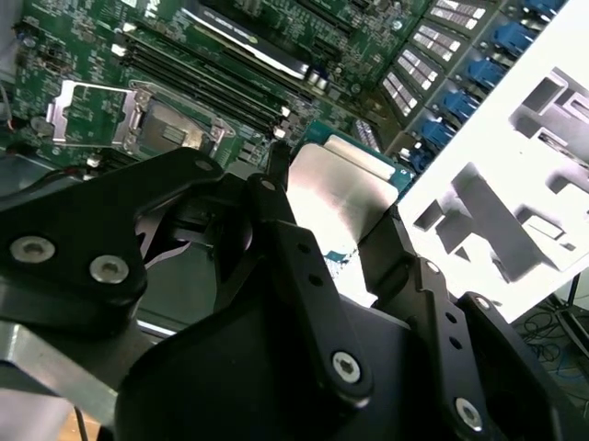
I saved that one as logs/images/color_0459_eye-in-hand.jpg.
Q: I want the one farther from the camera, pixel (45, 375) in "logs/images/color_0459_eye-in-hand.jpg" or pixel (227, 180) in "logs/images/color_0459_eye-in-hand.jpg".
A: pixel (227, 180) in "logs/images/color_0459_eye-in-hand.jpg"
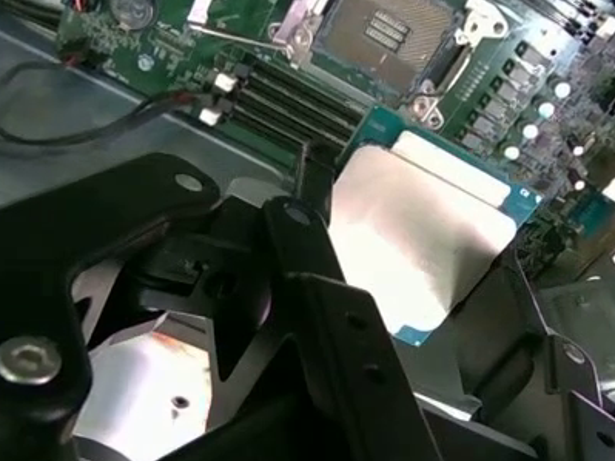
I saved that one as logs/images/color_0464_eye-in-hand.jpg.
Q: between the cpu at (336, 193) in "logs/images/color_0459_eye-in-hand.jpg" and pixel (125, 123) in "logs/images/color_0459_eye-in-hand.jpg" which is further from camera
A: pixel (125, 123) in "logs/images/color_0459_eye-in-hand.jpg"
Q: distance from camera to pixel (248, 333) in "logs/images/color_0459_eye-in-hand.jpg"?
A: approx. 7.1 cm
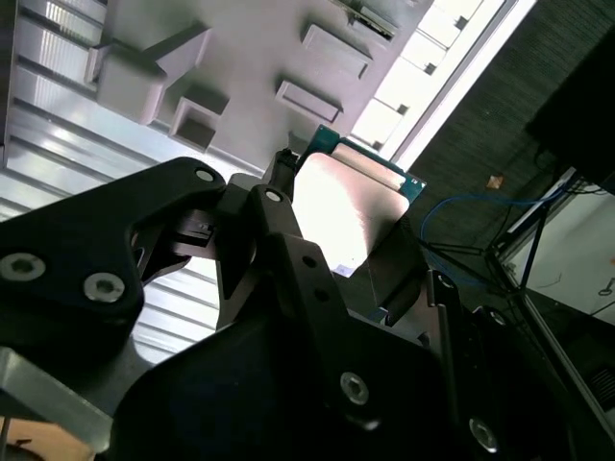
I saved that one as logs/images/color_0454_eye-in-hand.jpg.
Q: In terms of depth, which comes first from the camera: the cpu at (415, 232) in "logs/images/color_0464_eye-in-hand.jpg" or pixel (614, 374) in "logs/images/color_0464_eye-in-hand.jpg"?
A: the cpu at (415, 232) in "logs/images/color_0464_eye-in-hand.jpg"
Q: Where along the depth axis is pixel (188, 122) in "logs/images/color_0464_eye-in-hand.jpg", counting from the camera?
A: approx. 33.2 cm
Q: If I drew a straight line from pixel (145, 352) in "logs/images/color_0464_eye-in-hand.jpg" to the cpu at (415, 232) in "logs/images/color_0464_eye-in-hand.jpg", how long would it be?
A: approx. 31.8 cm
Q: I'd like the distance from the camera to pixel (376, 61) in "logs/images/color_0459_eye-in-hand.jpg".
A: approx. 30.9 cm
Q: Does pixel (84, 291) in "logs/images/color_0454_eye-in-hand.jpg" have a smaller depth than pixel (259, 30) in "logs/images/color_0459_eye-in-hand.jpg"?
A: yes
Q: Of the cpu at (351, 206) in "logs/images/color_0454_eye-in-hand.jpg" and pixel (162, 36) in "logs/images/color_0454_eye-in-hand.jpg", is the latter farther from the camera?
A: yes
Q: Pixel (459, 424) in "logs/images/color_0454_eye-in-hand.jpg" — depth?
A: approx. 6.7 cm
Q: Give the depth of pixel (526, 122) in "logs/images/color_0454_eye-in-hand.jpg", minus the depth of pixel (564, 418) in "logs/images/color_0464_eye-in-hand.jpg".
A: 109.6 cm
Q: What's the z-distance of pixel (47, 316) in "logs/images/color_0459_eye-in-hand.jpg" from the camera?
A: approx. 6.1 cm
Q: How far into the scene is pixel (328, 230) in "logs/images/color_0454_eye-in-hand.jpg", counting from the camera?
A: approx. 15.0 cm
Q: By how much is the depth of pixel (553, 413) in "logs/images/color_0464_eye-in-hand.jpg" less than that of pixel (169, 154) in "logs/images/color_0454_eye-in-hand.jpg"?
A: 27.1 cm
